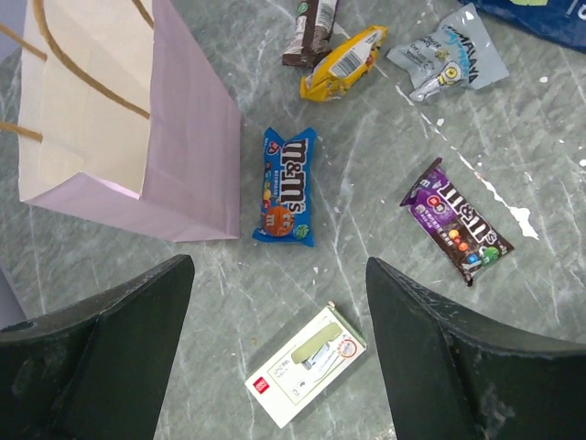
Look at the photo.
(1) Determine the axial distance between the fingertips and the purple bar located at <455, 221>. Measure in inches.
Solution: Along the gripper's pointing direction, the purple bar located at <455, 221> lies ahead of the fingertips by 5.5 inches.
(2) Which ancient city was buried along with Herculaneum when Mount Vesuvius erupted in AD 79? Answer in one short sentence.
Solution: The city of Pompeii was buried in that eruption.
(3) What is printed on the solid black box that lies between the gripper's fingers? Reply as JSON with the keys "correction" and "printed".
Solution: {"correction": "The box between the fingers is mostly white, not solid black.", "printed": "a picture of a pale green object, with some red markings"}
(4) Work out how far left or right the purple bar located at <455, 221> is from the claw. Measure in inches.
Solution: Seen from the wrist camera, the purple bar located at <455, 221> is offset from the fingertips by 6.0 inches right.
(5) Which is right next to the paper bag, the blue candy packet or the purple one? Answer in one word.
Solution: Blue
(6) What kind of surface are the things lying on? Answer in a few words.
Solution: A grey, marbled-looking surface
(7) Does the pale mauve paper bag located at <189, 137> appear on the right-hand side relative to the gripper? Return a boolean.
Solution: False
